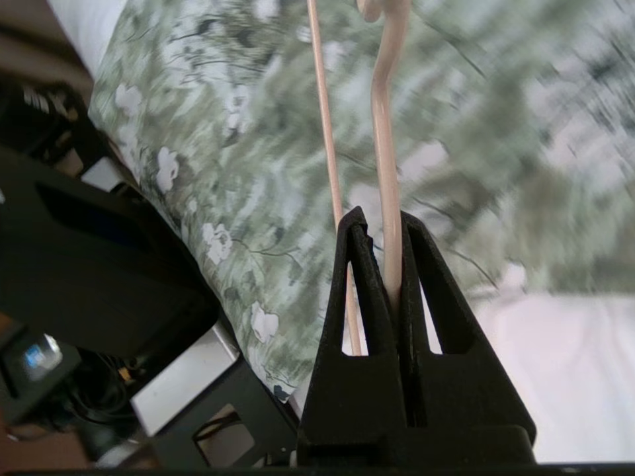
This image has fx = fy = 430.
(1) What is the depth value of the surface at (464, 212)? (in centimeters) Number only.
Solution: 26.0
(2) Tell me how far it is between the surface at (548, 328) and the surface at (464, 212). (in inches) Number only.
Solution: 3.5
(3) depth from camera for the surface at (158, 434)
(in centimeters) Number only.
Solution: 50.8
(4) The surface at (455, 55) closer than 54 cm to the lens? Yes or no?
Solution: Yes.
